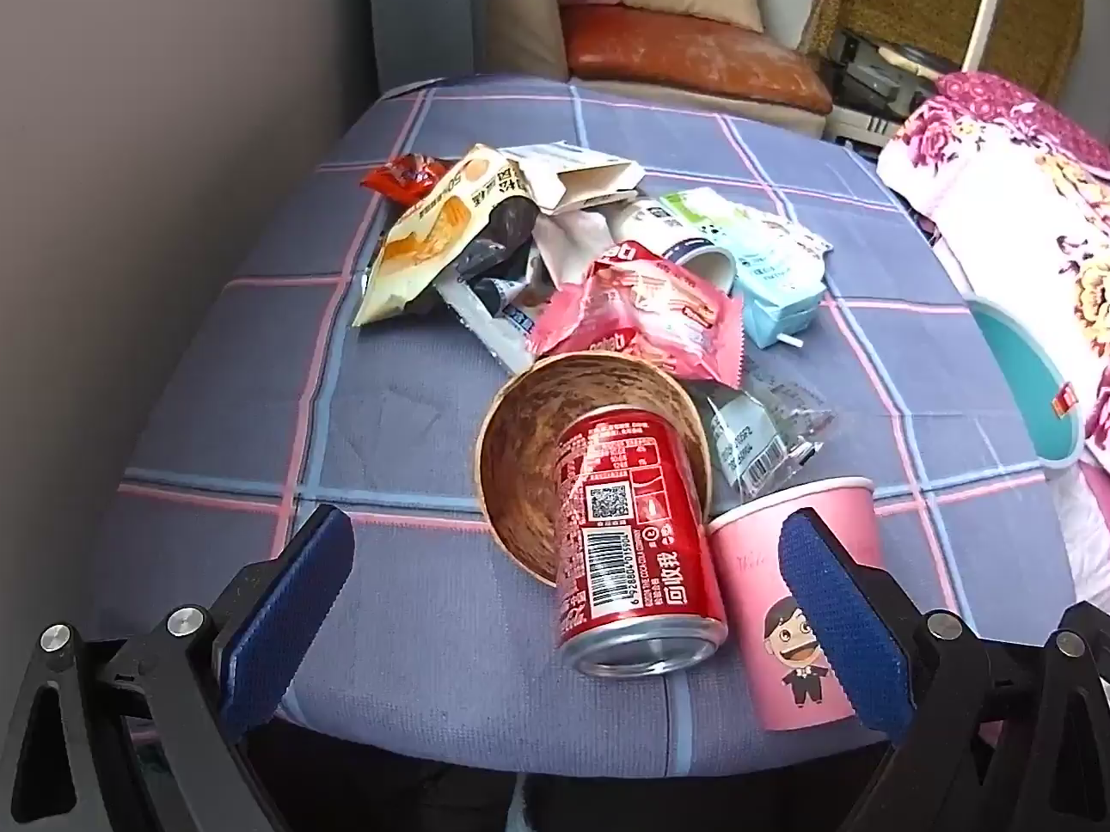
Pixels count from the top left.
(1) If the photo were read like a map with north at the top, which of the pink paper cup or the pink wrapper would be further south?
Solution: The pink paper cup
(2) Which way should the pink paper cup be pushed to move it toward the nearest side edge of the photo, left or right?
Solution: Right
(3) Poking the pink paper cup so it moves away from the image's vertical centre line: right or left side?
Solution: Left
